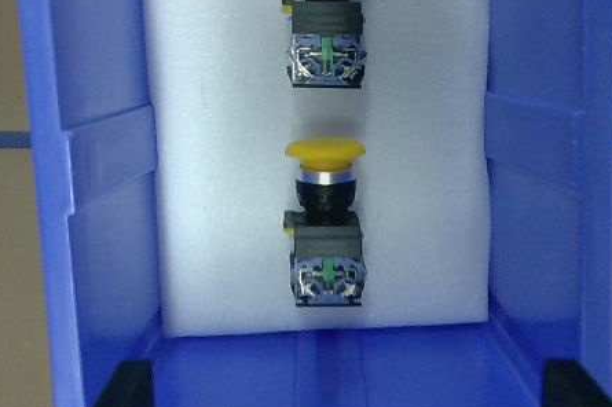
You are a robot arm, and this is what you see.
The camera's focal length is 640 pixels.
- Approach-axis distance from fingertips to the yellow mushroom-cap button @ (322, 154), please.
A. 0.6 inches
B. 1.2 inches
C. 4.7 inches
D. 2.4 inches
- C. 4.7 inches
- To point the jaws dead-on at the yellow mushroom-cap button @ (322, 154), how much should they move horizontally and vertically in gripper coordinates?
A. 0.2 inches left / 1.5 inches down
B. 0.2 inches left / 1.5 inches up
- B. 0.2 inches left / 1.5 inches up
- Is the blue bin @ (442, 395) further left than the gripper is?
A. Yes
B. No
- B. No
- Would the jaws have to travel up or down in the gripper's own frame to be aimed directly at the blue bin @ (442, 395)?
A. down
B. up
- A. down
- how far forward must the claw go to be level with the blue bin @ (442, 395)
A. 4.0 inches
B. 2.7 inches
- A. 4.0 inches
